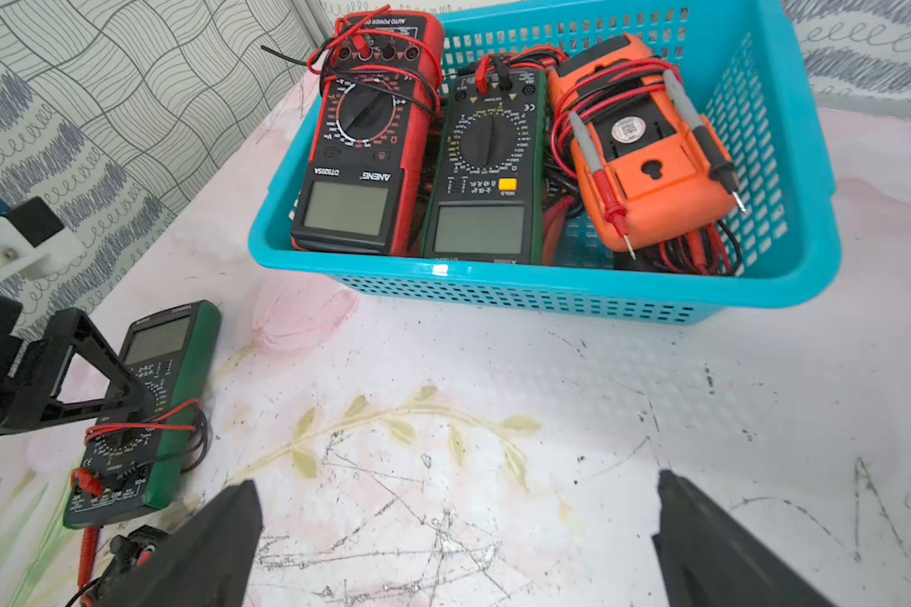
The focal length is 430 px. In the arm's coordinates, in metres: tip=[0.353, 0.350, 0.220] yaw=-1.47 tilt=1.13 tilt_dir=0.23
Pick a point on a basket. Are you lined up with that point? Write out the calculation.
Basket: pixel (505, 279)
Where the gripper would land if lowered vertically: (535, 569)
Error right in the image ≈ 0.007 m (as if seen from straight overhead; perspective puts the point's pixel left of the landing spot)
Error up in the image ≈ 0.117 m
Image right, in the arm's axes = (cos(yaw), sin(yaw)) = (cos(-1.47), sin(-1.47)) = (0.101, -0.995)
Image up, in the arm's axes = (-sin(yaw), cos(yaw)) = (0.995, 0.101)
Move = error right × image right + error up × image up = 0.007 × (0.101, -0.995) + 0.117 × (0.995, 0.101) = (0.117, 0.005) m
Goal = tip + move = (0.353, 0.350) + (0.117, 0.005) = (0.470, 0.355) m
Distance to move = √(0.117² + 0.005²) = 0.117 m
Lined up (within 0.02 m)? 0.117 ≥ 0.02, so no
